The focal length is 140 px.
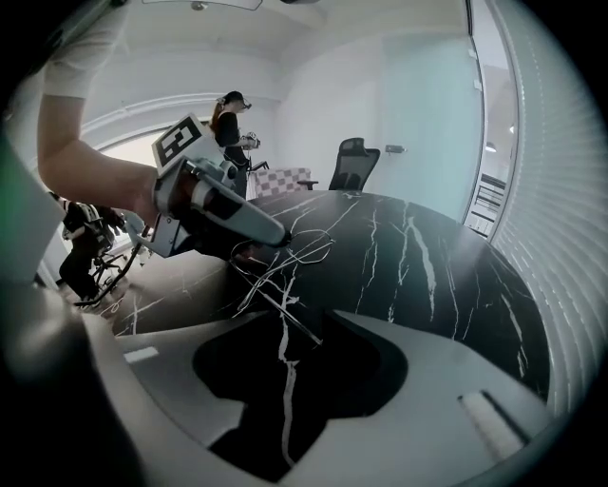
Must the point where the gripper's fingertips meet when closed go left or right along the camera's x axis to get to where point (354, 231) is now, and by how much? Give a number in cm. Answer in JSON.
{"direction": "right", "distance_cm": 10.3}

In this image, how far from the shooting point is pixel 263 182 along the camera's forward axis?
4.241 ft

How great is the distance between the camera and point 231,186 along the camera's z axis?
18.5 centimetres

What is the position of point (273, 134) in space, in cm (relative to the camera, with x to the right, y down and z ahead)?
(-66.3, -218.9, 254.9)

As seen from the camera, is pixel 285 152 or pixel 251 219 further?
pixel 285 152

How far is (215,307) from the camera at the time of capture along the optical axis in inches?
5.12

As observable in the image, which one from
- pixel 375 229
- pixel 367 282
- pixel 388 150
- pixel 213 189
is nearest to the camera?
pixel 213 189

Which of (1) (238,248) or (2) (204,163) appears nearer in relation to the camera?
(2) (204,163)

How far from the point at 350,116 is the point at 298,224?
1.912 m

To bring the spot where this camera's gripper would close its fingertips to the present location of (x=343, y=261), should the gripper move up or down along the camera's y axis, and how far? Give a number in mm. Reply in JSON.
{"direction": "up", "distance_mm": 24}

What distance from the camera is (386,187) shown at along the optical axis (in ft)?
4.687

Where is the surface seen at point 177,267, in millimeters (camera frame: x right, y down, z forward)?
(-207, 45, 185)

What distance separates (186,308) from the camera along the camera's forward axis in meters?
0.124

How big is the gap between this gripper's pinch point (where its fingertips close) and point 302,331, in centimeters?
2.9

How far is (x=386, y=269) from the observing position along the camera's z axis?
17.3 centimetres

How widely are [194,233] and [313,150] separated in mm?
2332

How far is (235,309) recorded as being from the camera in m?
0.130

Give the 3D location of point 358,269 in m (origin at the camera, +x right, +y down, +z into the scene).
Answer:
(0.069, 0.038, 0.177)

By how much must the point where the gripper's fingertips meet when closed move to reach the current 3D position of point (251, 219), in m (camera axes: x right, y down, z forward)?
(-0.041, -0.072, 0.016)

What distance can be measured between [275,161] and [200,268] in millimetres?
3201

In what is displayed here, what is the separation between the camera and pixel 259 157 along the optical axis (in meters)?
2.607

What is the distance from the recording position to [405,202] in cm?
47.0

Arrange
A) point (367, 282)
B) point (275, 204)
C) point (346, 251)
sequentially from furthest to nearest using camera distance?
1. point (275, 204)
2. point (346, 251)
3. point (367, 282)

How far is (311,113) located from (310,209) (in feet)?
7.531

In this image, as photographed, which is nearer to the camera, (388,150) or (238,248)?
(238,248)

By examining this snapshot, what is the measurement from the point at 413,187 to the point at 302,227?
152.0cm

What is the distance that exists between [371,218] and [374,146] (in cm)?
154.4
